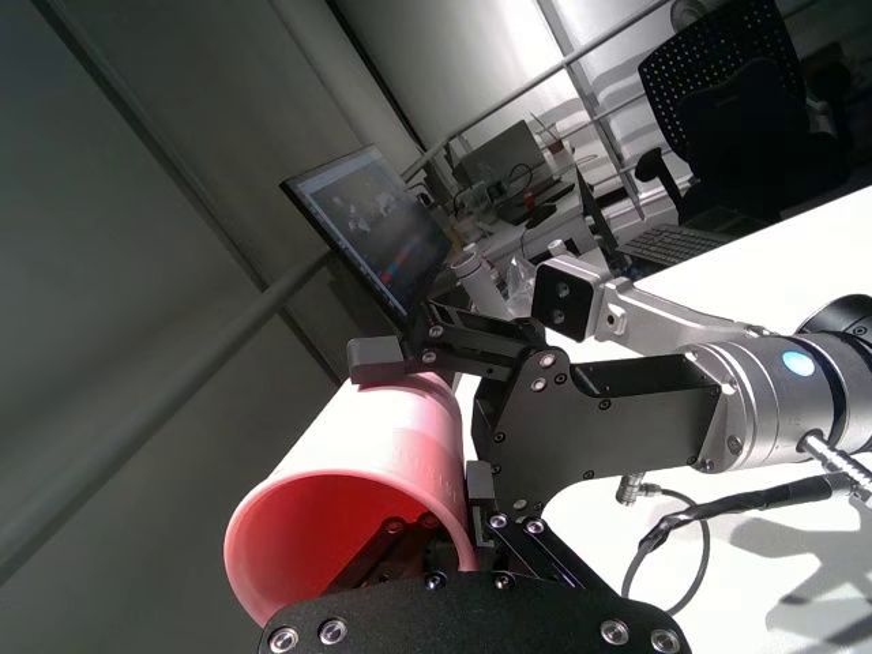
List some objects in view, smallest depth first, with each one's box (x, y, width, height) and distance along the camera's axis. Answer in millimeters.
white bottle: [451, 247, 63, 73]; 1150 mm
black computer monitor: [281, 146, 169, 185]; 1183 mm
clear plastic bag: [505, 256, 32, 61]; 1203 mm
black office chair: [635, 0, 214, 223]; 1755 mm
black computer monitor: [454, 120, 94, 65]; 2132 mm

